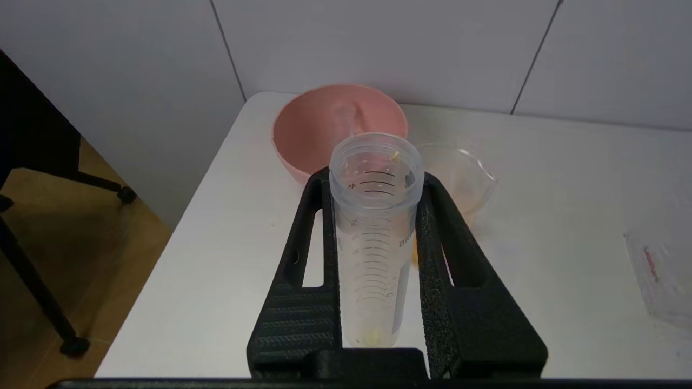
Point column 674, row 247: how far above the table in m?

0.000 m.

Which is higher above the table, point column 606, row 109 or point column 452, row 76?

Point column 452, row 76.

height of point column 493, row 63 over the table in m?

0.077 m.

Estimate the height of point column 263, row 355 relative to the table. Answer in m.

0.277 m.

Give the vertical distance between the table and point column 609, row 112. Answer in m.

0.016 m.

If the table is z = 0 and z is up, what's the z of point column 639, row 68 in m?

0.081 m.

